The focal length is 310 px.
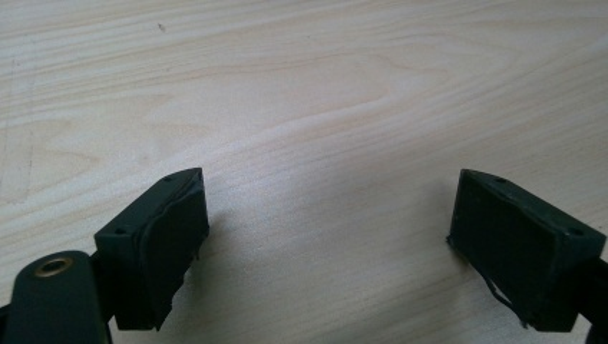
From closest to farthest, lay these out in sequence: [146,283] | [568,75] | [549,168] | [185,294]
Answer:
[146,283], [185,294], [549,168], [568,75]

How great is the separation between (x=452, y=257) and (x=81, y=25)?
197mm

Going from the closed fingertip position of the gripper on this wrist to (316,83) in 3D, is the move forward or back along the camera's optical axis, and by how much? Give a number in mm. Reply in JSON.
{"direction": "forward", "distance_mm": 22}

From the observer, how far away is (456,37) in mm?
150

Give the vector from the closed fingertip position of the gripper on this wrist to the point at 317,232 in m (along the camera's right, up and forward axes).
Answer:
(-0.005, -0.013, -0.009)

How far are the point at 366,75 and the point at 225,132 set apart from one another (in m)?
0.066

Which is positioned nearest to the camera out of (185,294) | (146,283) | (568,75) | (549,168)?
(146,283)

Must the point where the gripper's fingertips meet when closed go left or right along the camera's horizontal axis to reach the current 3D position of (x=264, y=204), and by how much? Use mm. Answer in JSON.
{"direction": "left", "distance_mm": 23}

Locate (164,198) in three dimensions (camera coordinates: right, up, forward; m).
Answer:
(-0.033, -0.006, 0.072)

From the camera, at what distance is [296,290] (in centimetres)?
9.6

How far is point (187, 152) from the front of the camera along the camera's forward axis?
0.391 ft

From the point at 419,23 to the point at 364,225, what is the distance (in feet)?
0.363

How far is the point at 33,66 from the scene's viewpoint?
0.461 feet

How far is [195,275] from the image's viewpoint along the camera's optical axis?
0.322 feet

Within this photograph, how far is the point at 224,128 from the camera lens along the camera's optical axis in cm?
12.5

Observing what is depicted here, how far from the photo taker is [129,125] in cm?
12.5

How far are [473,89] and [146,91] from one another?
0.141 metres

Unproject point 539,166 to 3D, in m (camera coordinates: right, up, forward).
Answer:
(0.089, 0.002, 0.117)

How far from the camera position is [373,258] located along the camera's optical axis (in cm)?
10.1

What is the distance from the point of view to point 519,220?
0.069 metres

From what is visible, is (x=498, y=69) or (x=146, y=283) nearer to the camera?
(x=146, y=283)

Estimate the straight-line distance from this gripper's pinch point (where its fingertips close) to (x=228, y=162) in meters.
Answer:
0.040

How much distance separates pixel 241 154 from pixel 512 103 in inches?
4.52

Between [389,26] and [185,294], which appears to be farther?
[389,26]

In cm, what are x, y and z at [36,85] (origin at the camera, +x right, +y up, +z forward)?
(-11.7, 3.8, 13.5)

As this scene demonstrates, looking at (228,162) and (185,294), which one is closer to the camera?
(185,294)

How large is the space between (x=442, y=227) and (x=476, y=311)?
27 millimetres
